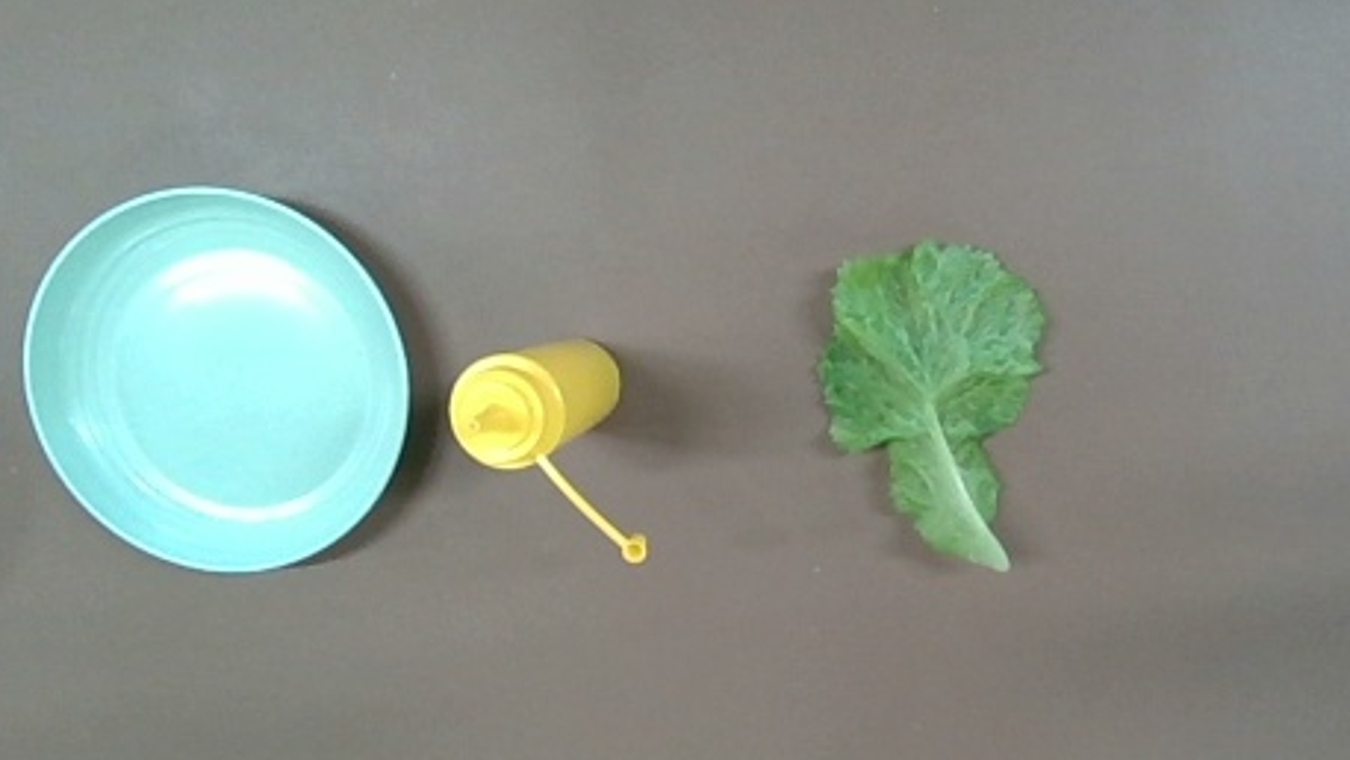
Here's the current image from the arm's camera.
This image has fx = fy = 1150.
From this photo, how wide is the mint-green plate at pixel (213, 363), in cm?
Roughly 20 cm
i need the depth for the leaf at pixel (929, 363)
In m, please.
Roughly 0.58 m
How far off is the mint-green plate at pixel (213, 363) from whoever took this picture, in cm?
Roughly 60 cm
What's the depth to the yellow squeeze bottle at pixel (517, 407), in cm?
Roughly 46 cm
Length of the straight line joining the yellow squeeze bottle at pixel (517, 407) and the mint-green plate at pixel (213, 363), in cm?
Roughly 25 cm
